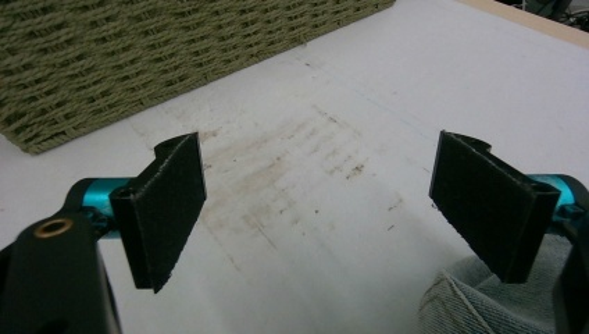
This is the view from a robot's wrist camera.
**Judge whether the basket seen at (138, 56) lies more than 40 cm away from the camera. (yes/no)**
No

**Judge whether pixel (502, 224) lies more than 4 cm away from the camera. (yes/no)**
Yes

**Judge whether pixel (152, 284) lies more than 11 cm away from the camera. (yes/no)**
No

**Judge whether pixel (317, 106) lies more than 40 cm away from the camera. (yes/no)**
No

